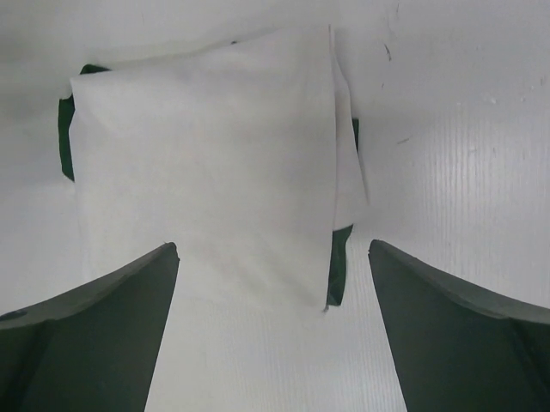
Range to the shirt located at x=206, y=163? A rough figure will do.
Answer:
13 inches
Quick one: point x=148, y=109 nearer the lens than point x=467, y=398? Yes or no?
Answer:
No
How far apart are point x=414, y=114 and the shirt located at x=206, y=163 in real space, point to point? A rough figure will do.
Answer:
8 inches
How far away does point x=268, y=108 sit from the point where this was shot? A rough figure will do.
Answer:
12 inches
For point x=455, y=269 and point x=164, y=183, which is farther from the camera?
Answer:
Point x=164, y=183
How far into the scene is point x=187, y=205, counting from the camera? A rough figure will do.
Answer:
13 inches
depth from camera for point x=414, y=114
A rough figure will do.
Answer:
10 inches
How much is the distance from point x=467, y=398 to point x=187, y=205? A rough figure will do.
Answer:
12 inches
